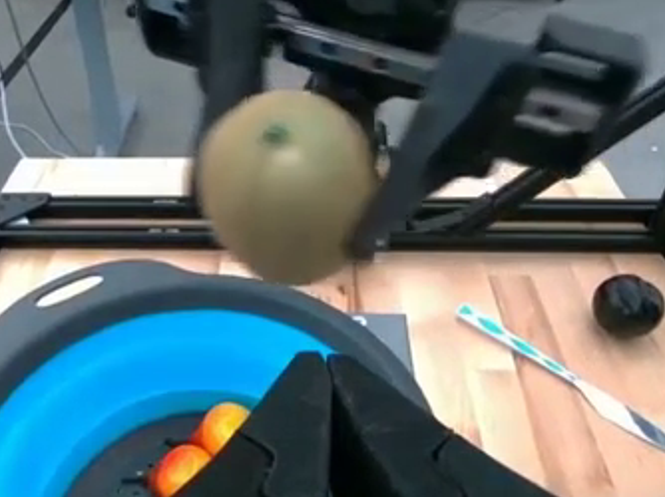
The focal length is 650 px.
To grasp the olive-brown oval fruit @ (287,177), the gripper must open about 4.8cm.
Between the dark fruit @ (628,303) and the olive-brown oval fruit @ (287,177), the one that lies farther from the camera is the dark fruit.
